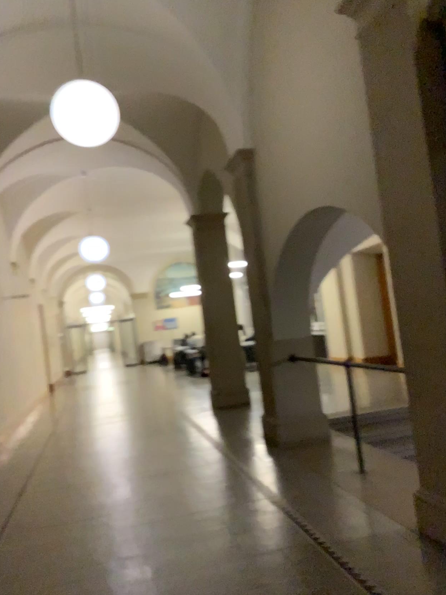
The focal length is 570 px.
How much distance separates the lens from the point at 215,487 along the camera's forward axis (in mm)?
4910

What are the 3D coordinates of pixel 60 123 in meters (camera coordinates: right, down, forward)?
(-1.24, -1.33, 4.40)

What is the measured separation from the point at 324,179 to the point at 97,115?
1.87 metres

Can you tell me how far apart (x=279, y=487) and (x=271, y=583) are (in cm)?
167

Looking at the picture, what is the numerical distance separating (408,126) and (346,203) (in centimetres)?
125

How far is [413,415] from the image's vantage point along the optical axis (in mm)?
3395

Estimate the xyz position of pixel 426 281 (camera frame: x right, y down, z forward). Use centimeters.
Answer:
(112, -9, 314)

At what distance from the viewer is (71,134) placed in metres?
4.44

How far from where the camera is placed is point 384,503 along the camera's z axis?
408 cm

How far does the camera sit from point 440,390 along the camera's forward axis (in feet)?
10.4

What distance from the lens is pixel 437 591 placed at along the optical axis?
2.75 meters

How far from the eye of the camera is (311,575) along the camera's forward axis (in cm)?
309

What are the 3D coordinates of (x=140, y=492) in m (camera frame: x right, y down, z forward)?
(-0.71, 1.69, 4.97)

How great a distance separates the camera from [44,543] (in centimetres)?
405

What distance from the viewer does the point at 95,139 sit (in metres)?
4.56

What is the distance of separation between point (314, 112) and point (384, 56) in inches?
54.9

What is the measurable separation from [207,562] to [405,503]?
1516mm
